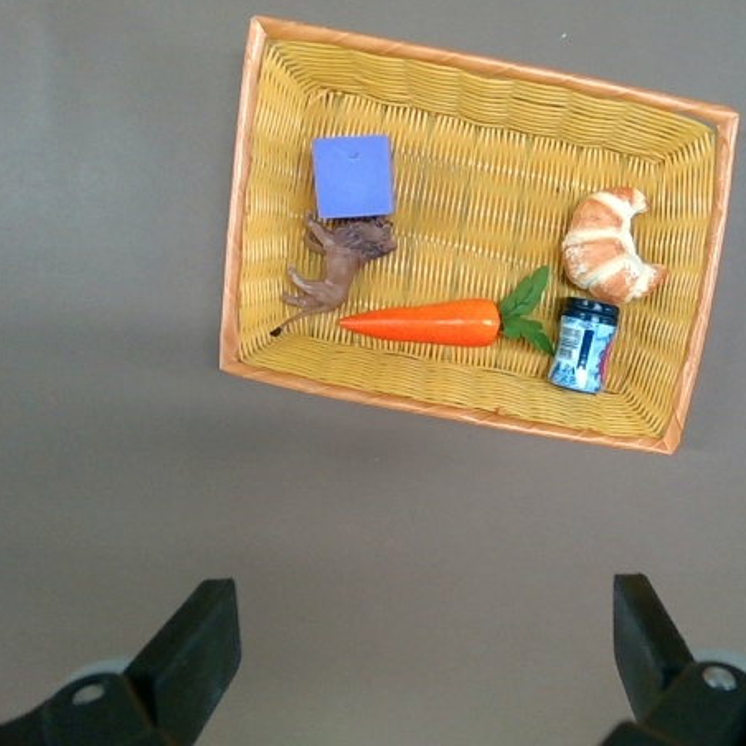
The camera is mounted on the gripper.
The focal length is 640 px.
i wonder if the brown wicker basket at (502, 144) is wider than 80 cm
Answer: No.
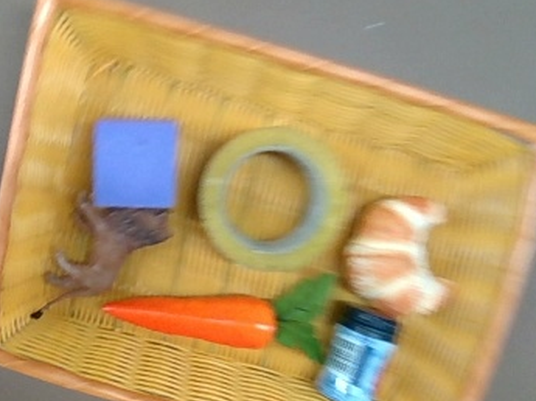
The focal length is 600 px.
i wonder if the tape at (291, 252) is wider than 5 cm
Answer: Yes.
